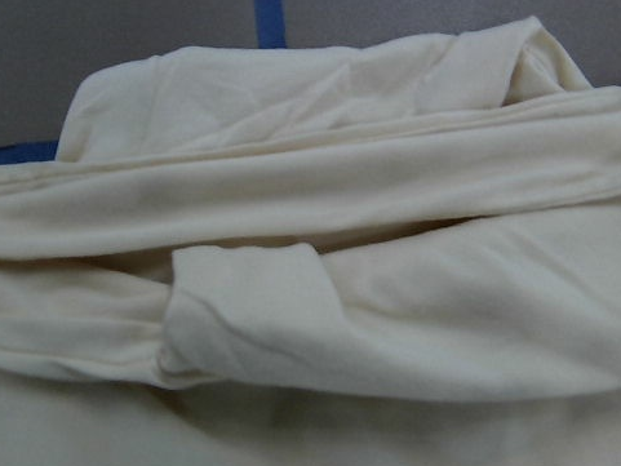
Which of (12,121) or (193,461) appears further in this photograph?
(12,121)

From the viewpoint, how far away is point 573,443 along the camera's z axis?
176mm

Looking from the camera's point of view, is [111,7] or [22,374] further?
[111,7]

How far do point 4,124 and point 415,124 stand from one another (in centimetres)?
13.6

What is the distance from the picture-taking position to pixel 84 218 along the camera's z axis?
0.179 m

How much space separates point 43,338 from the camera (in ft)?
0.562

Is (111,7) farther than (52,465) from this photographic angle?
Yes

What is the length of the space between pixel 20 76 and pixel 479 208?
159mm

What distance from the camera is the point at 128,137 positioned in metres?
0.183

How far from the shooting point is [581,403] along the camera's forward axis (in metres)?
0.177

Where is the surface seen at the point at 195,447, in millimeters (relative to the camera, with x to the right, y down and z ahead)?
(-33, 61, 173)

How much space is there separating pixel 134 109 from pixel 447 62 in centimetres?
10.0

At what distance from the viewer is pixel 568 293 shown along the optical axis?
17.8 cm

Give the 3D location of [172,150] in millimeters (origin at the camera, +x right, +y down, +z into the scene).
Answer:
(-42, -25, 183)

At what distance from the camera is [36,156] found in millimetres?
199

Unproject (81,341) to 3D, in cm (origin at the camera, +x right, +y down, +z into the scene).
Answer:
(-6.5, 3.1, 17.1)

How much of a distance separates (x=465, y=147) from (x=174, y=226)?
0.301 ft

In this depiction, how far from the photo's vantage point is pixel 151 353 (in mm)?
171

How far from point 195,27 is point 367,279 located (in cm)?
10.6

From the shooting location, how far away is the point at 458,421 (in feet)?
0.589

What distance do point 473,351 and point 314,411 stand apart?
50 millimetres
